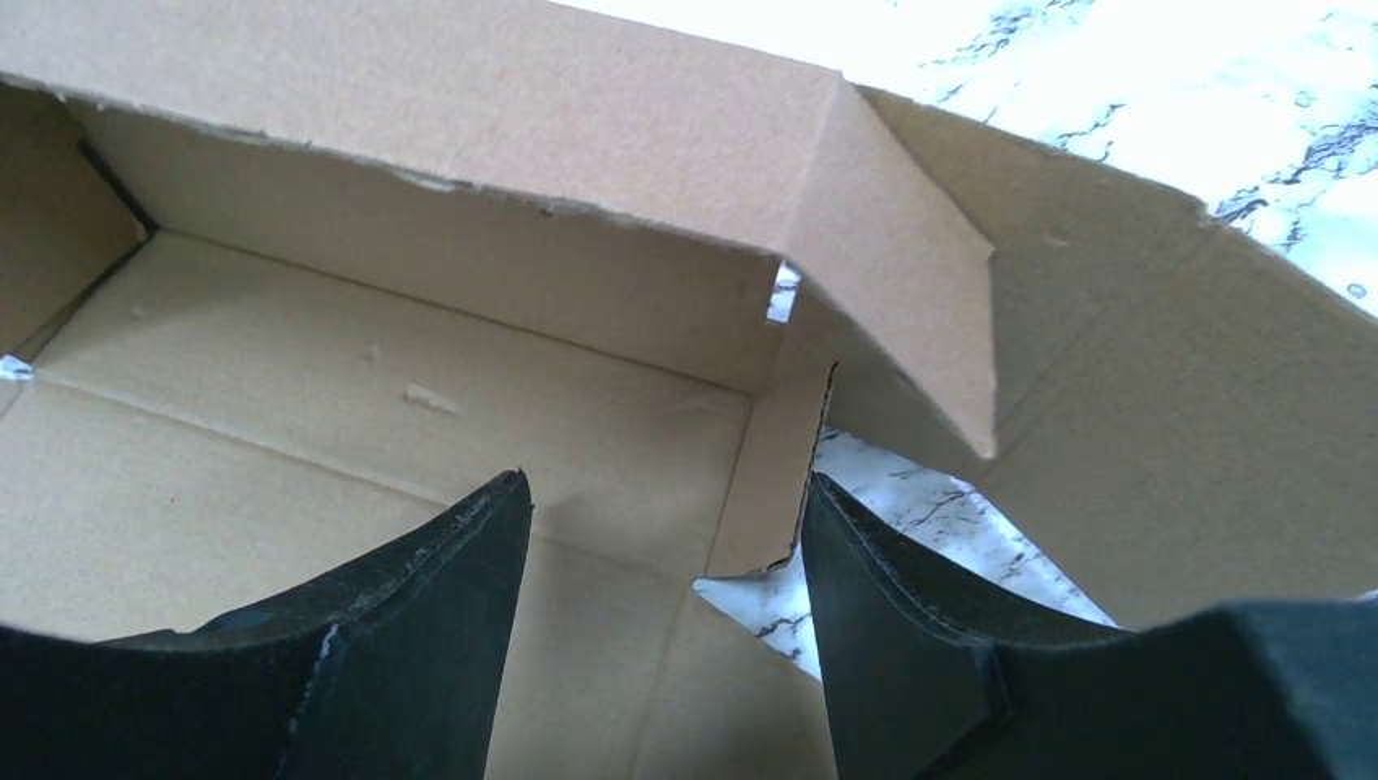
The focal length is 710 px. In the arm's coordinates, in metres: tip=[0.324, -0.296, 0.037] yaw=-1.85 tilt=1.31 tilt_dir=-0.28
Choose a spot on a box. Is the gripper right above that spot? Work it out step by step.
Box: at (403, 228)
Spot straight below the gripper: (661, 514)
Error right in the image: about -0.060 m
Error up in the image: about 0.057 m
Image right, in the arm's axes = (cos(yaw), sin(yaw)) = (cos(-1.85), sin(-1.85)) = (-0.276, -0.961)
Image up, in the arm's axes = (-sin(yaw), cos(yaw)) = (0.961, -0.276)
Move = error right * image right + error up * image up = -0.060 * (-0.276, -0.961) + 0.057 * (0.961, -0.276) = (0.071, 0.042) m
Target = tip + move = (0.324, -0.296) + (0.071, 0.042) = (0.395, -0.254) m
Distance to move = sqrt(0.071^2 + 0.042^2) = 0.082 m
Lined up (within 0.02 m)? 0.082 >= 0.02, so no
